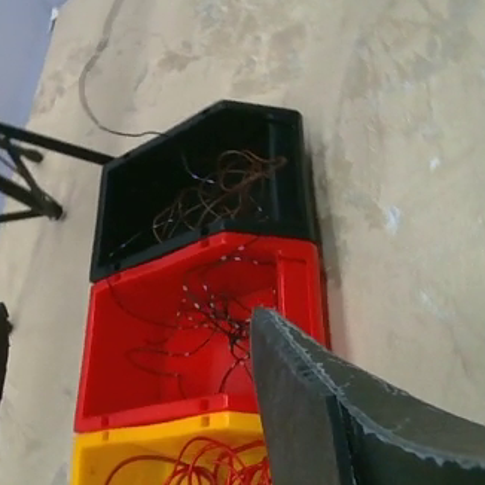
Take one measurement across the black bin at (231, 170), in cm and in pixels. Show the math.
True size ≈ 18.5 cm
Opposite edges: (98, 202), (309, 164)
Apparent size = √((309 - 98)² + (202 - 164)²) = 214 px
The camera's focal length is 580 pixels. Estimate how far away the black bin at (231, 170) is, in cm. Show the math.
Depth = focal length × true size / apparent size = 580 × 18.5 / 214 = 50.1 cm
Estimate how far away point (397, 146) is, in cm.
42.2
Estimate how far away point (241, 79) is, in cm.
57.8
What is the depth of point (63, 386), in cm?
57.9
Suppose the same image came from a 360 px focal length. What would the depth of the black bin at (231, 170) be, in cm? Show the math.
Depth = focal length × true size / apparent size = 360 × 18.5 / 214 = 31.1 cm
